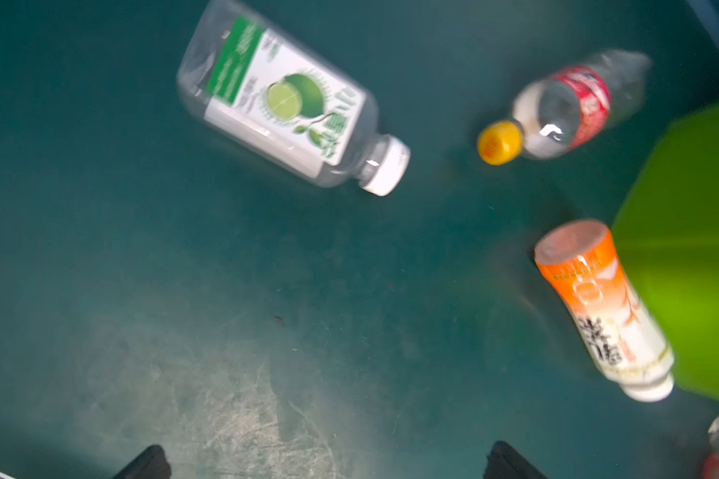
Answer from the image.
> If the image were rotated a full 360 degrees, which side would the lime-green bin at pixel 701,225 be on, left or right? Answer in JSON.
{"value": "right"}
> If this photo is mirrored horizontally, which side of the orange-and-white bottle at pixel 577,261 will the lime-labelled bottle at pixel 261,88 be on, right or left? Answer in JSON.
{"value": "right"}
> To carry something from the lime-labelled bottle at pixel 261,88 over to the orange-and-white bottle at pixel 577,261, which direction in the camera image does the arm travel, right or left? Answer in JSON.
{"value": "right"}
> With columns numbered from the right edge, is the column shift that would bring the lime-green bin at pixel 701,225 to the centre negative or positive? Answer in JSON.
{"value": "positive"}
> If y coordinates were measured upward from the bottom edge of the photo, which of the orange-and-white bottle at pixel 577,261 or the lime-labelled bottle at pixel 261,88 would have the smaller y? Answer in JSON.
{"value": "the orange-and-white bottle"}
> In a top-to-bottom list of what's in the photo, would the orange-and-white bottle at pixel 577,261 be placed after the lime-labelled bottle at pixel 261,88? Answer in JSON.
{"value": "yes"}
